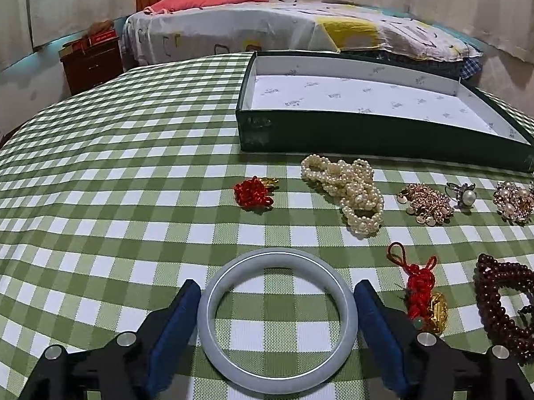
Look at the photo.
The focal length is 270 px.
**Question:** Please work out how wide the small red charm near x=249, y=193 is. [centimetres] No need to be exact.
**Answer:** Approximately 2 centimetres

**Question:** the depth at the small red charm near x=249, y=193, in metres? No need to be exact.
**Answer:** Approximately 0.16 metres

